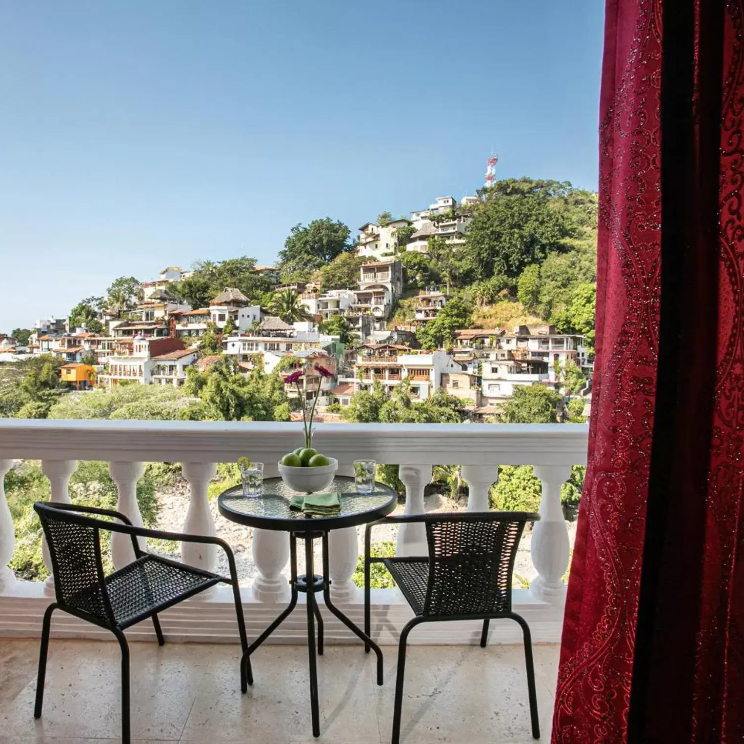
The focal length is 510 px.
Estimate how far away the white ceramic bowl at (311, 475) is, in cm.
156.2
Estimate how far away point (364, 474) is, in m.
1.67
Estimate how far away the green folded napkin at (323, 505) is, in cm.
147.9
